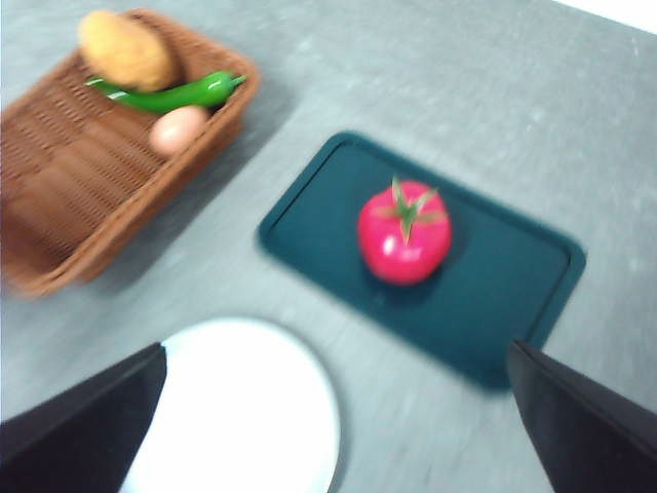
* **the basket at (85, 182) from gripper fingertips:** 44.6 centimetres
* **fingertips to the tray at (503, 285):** 31.5 centimetres
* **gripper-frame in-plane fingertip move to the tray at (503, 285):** 14.5 centimetres to the right / 10.6 centimetres down
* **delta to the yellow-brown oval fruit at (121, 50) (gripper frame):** 20.4 centimetres to the left / 8.4 centimetres up / 37.6 centimetres forward
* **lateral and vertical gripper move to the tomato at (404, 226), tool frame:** 5.2 centimetres to the right / 4.4 centimetres down
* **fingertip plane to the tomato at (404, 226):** 23.4 centimetres
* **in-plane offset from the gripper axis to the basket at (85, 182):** 25.6 centimetres to the left / 4.0 centimetres down
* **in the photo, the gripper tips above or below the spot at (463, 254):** below
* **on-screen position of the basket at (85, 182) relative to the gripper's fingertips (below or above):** above
